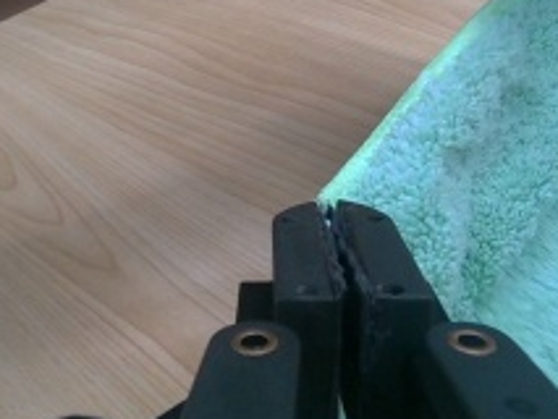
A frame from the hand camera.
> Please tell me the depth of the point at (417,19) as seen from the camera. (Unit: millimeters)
320 mm
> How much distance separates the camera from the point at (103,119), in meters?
0.284 m
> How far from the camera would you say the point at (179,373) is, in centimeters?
17.3 cm
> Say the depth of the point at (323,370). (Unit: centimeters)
7.8 cm
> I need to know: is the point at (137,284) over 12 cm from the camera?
yep
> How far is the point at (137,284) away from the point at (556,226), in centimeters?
14.7 cm
